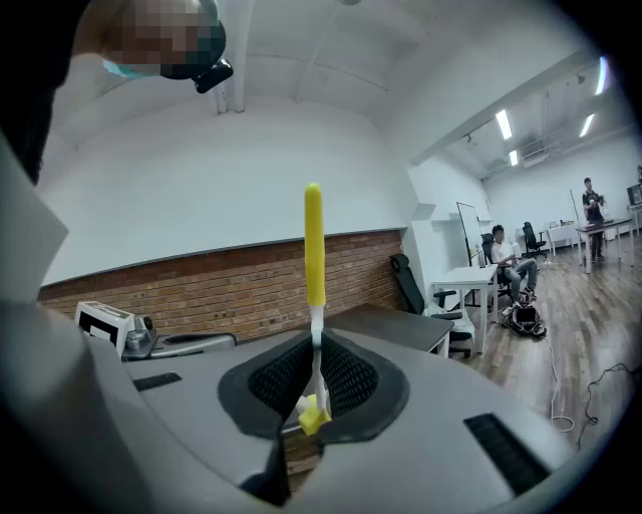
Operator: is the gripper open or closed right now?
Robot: Closed on an object
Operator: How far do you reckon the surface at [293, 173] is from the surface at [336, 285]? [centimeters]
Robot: 100.6
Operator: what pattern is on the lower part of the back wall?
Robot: It has a brick pattern in reddish-brown rows.
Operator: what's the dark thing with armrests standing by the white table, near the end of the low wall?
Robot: It's an office chair.
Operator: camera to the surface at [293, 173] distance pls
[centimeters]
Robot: 113.1
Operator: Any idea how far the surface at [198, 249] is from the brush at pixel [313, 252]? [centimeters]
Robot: 107.9
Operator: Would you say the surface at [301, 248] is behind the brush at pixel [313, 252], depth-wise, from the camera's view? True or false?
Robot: true
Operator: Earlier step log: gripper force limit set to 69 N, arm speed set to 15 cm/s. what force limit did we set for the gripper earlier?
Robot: The gripper force limit was set to 69 N.
